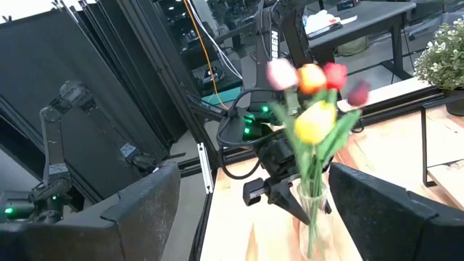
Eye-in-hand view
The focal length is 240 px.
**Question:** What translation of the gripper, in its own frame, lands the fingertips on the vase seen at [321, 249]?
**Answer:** right by 14.3 cm, then down by 29.6 cm, then forward by 22.6 cm

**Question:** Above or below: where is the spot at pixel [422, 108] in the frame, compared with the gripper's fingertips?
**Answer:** above

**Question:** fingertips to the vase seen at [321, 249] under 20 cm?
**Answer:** no

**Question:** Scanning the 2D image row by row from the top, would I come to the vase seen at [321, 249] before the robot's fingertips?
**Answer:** no

